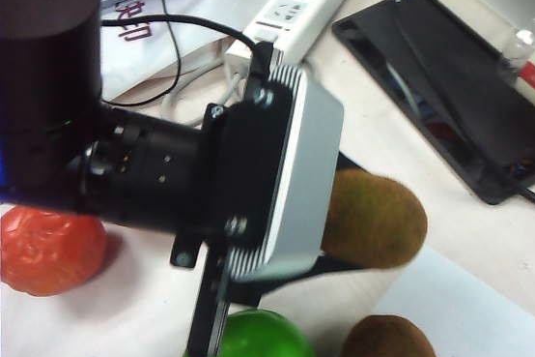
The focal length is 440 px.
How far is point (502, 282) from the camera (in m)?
0.31
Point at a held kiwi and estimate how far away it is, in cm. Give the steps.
Pixel: (373, 219)
Opposite edges: (368, 267), (386, 177)
Span in pixels = sqrt((386 - 368)^2 + (267 - 177)^2) = 92 px
Real span ≈ 4.8 cm
Distance from the camera = focal length * real span / span in pixels = 440 * 4.8 / 92 = 23.0 cm
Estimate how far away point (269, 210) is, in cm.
13.5
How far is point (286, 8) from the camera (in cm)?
44.0
